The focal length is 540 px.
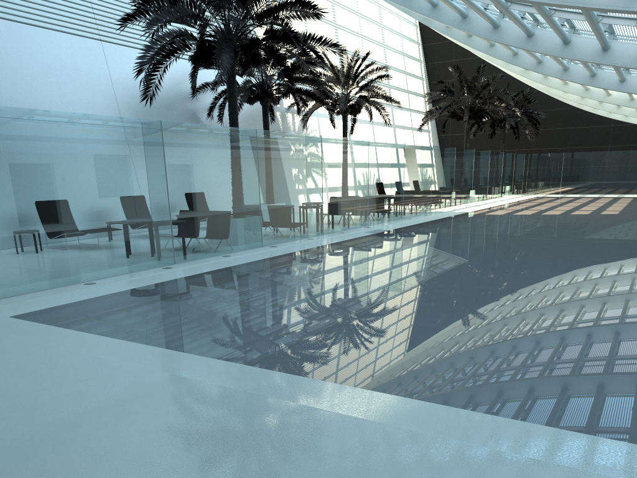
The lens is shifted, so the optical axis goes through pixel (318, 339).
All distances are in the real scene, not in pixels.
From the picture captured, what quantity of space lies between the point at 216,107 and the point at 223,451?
65.5 ft

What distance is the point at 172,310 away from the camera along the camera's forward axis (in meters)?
7.21

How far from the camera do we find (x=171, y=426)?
3749 mm

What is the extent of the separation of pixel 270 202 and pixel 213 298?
5.86m

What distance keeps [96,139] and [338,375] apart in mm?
6669

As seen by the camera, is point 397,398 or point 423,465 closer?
point 423,465

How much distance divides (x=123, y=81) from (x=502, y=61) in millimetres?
17761

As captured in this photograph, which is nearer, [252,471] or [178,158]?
[252,471]

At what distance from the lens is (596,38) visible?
13486 mm

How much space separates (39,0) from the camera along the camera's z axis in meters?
15.0

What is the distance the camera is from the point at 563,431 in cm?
363

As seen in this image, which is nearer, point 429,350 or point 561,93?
point 429,350

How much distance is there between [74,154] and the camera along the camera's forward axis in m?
8.58

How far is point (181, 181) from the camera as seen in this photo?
10.6m

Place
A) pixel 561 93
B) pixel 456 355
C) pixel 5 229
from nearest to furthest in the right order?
pixel 456 355 < pixel 5 229 < pixel 561 93

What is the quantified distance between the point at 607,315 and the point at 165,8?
34.2 ft

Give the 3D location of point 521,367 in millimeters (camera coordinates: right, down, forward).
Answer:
(1813, 246, 4842)

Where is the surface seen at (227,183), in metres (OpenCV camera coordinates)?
(-1.95, -3.38, 11.69)

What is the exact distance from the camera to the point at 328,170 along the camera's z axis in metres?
15.1

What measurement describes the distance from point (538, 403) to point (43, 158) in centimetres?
779

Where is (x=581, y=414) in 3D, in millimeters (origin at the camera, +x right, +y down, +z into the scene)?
(1887, 533, 3893)

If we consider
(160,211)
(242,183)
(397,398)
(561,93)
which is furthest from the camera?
(561,93)

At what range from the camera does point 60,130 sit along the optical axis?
8.34 metres
